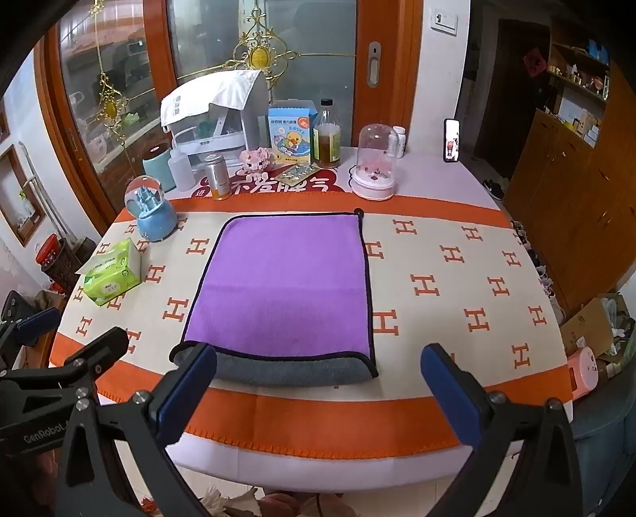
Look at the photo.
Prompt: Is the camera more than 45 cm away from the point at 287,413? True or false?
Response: false

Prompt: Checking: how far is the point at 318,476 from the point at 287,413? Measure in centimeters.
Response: It comes to 9.5 cm.

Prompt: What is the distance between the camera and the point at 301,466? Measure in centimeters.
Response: Somewhere near 23.2 cm.

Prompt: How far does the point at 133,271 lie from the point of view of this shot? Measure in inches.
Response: Its depth is about 14.9 in.

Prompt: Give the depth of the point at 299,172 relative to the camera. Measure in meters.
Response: About 0.615 m from the camera.

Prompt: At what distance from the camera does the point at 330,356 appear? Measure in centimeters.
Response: Looks like 31.2 cm.

